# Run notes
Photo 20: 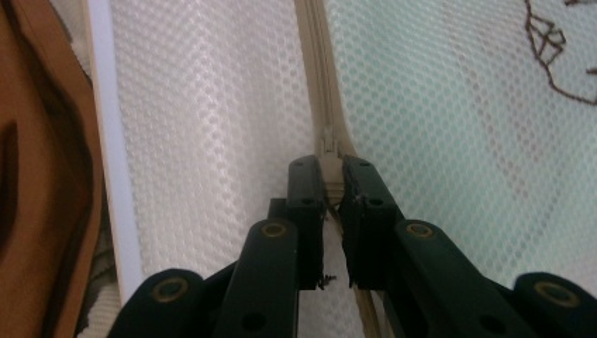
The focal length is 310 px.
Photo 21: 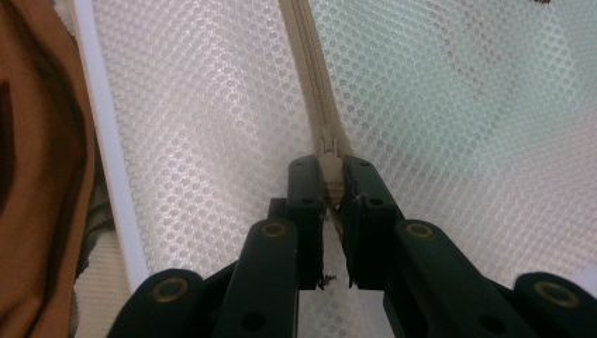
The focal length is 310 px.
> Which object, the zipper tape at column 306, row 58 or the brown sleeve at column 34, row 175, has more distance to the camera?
the brown sleeve
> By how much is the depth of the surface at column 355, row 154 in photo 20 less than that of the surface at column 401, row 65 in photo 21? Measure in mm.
30mm
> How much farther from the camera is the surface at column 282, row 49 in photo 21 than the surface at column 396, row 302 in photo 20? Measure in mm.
59mm
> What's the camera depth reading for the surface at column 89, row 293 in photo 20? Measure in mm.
186mm
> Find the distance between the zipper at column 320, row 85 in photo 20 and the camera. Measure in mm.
113mm
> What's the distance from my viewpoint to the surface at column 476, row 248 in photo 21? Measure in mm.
136mm
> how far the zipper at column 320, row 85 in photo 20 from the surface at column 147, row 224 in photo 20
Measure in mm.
85mm
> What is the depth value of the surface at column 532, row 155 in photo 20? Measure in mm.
141mm
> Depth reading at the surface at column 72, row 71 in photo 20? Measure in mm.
185mm
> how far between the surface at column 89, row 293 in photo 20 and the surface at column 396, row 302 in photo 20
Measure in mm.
196mm
